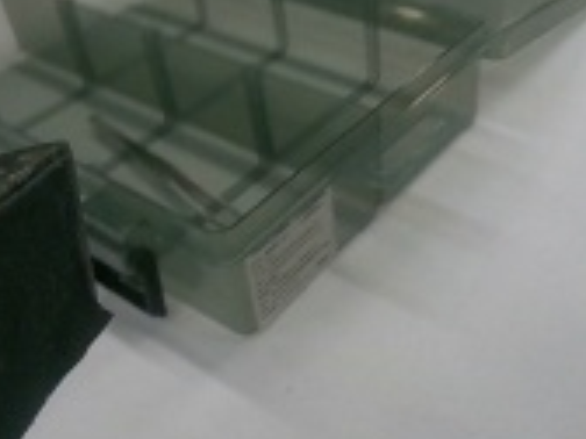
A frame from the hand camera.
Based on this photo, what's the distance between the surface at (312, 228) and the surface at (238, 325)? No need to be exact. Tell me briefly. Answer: Close to 33 mm.
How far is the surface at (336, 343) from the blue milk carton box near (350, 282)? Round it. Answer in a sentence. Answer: I don't see the blue milk carton box anywhere in the frame.
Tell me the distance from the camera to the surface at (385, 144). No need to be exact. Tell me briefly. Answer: 225 mm.
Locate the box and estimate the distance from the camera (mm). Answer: (179, 95), 284 mm
